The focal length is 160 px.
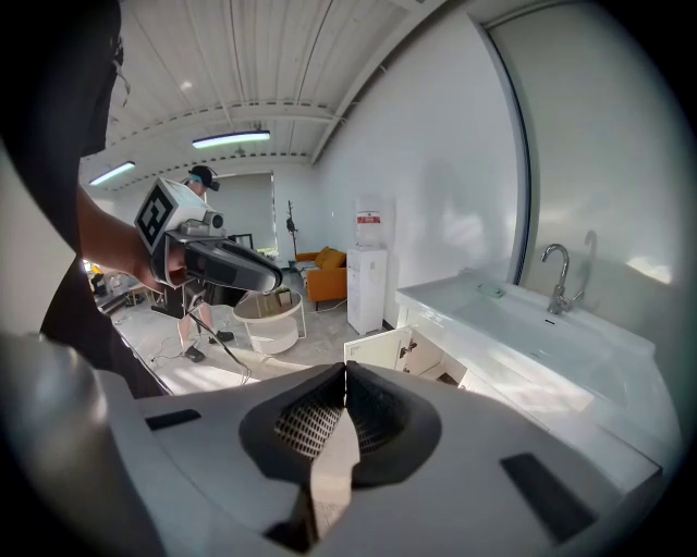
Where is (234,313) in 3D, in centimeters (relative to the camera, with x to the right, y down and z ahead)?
(-88.4, 27.0, 112.0)

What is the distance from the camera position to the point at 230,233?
138.01 inches

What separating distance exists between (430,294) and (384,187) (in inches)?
47.17

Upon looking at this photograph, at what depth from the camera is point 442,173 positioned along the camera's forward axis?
0.824 metres

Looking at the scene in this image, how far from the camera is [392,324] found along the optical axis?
5.061 ft

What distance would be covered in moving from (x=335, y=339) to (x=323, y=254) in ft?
5.659

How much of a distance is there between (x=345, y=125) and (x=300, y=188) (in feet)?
7.034

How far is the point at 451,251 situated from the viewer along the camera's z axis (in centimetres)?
87.7

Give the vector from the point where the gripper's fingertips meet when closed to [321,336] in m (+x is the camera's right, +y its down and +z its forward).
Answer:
(-0.256, 0.516, 1.455)

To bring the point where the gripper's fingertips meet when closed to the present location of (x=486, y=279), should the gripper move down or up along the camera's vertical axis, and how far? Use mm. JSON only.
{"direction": "up", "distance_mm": 54}

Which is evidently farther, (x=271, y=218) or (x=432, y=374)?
(x=271, y=218)

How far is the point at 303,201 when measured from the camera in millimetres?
3779

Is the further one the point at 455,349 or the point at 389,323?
the point at 389,323

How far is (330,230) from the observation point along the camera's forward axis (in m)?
3.111

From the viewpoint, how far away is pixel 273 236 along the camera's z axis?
12.890 ft

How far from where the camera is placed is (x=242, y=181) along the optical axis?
10.983 feet

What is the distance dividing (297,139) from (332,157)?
1076mm

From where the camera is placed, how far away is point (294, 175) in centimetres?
362.7

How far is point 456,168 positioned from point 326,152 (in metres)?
3.135

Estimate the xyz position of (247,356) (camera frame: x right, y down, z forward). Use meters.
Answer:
(-0.890, 0.683, 1.246)

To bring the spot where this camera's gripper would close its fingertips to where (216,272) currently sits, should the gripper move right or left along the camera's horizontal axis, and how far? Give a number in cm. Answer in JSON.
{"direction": "left", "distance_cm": 13.6}

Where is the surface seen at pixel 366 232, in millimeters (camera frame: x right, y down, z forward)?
(157, -409, 1395)

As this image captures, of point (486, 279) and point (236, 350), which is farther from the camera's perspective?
point (236, 350)

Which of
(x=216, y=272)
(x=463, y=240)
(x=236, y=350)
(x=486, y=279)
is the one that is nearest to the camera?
(x=216, y=272)

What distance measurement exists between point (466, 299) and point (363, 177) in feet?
5.629

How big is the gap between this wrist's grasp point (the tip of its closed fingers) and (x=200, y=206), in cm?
24.4

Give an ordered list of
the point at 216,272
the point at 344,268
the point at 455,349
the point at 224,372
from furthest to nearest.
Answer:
the point at 344,268
the point at 224,372
the point at 455,349
the point at 216,272
